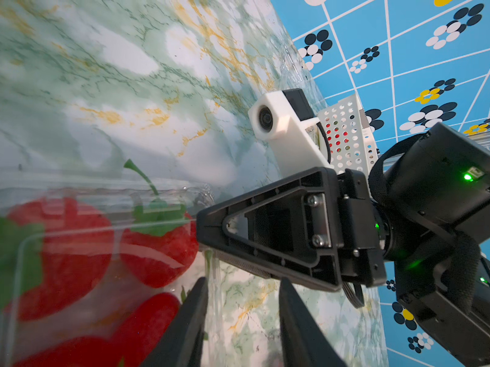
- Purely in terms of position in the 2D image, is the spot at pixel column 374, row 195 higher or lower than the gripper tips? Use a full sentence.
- The spot at pixel column 374, row 195 is higher in the 2D image.
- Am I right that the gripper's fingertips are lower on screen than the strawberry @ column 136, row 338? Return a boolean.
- False.
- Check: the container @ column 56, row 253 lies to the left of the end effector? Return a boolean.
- true
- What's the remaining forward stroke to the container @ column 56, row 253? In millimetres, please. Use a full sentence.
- The remaining forward travel before the fingers are even with the container @ column 56, row 253 is 7 millimetres.
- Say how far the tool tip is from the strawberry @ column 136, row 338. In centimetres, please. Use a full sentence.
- The strawberry @ column 136, row 338 lies roughly 6.4 centimetres from the fingertips.
